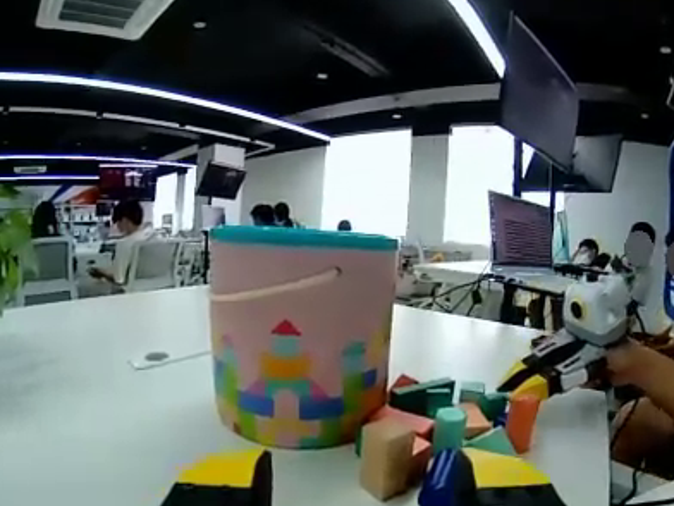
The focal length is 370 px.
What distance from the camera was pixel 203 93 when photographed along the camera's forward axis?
436.8 cm

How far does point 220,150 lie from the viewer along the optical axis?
19.643 feet

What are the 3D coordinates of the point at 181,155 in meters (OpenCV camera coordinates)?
(-2.956, -1.908, 6.280)

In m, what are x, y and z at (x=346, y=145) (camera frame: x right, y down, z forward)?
(0.143, -1.778, 5.784)

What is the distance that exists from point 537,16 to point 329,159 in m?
4.21

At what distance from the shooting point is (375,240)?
311 millimetres

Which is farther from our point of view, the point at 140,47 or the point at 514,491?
the point at 140,47

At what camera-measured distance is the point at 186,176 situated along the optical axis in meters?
6.01

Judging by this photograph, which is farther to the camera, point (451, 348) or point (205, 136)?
point (205, 136)

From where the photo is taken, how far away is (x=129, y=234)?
230.0 cm

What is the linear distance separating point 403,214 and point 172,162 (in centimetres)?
431.8

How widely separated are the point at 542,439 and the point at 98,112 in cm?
588.9

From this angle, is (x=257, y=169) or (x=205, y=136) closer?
(x=205, y=136)

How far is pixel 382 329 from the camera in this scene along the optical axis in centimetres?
33.2

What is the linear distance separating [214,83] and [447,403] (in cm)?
472.0

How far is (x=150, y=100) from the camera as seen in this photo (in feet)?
14.44

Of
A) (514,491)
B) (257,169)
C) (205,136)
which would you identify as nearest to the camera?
(514,491)

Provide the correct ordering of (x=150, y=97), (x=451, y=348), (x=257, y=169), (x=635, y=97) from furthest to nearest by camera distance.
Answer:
(x=257, y=169), (x=150, y=97), (x=635, y=97), (x=451, y=348)

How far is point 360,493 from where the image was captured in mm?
242

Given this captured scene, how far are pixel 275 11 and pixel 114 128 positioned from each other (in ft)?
13.32

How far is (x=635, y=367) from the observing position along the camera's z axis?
0.33 metres

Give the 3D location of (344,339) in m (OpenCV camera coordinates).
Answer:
(0.007, 0.075, 0.306)

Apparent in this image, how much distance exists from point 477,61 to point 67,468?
4.19m
